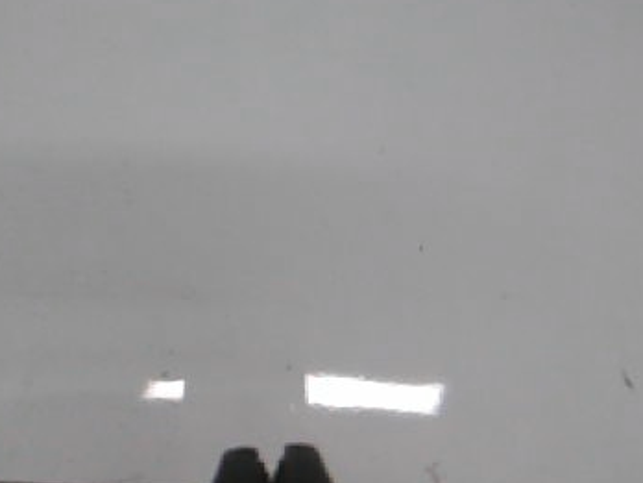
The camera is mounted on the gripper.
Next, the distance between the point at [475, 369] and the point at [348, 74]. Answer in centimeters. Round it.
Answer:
Roughly 6cm.
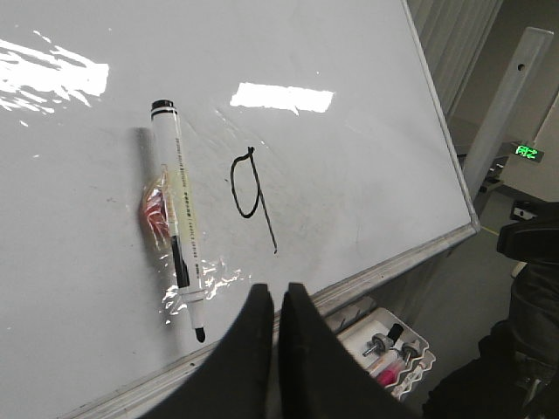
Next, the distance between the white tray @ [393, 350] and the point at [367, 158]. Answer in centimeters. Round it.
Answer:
Roughly 28cm.
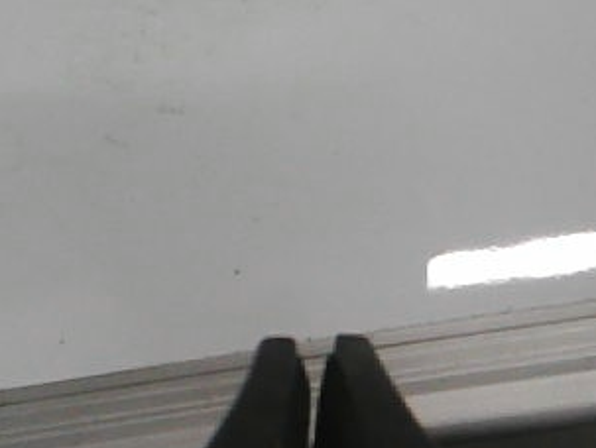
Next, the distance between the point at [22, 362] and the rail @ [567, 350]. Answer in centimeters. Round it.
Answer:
Roughly 10cm.
